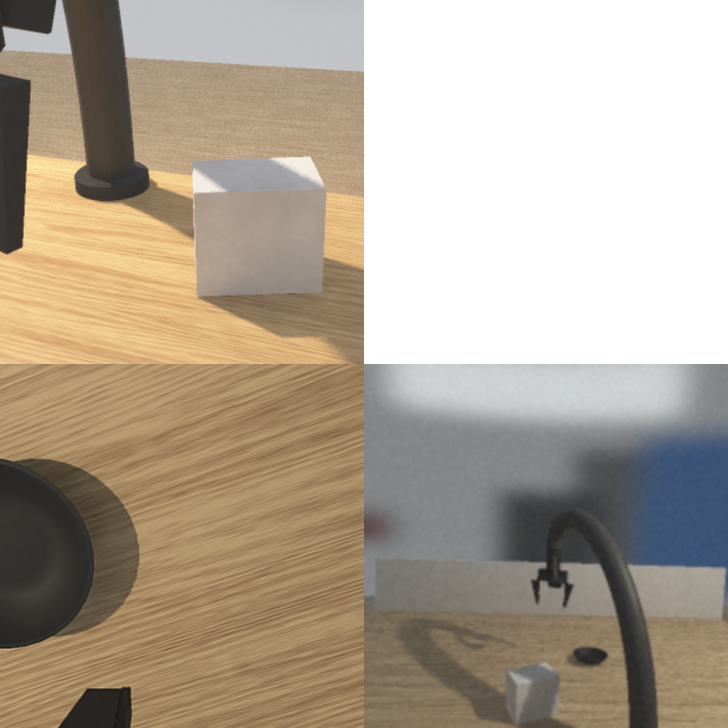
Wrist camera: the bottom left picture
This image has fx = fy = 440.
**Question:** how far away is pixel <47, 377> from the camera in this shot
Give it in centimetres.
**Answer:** 24.2 cm.

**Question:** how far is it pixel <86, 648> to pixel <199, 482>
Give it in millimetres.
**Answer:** 137 mm.

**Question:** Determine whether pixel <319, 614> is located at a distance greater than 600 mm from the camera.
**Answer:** No.

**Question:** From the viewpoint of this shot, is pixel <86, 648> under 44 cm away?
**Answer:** Yes.

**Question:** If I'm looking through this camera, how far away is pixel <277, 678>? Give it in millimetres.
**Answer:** 312 mm.

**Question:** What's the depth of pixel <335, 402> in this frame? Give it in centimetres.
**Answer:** 25.1 cm.

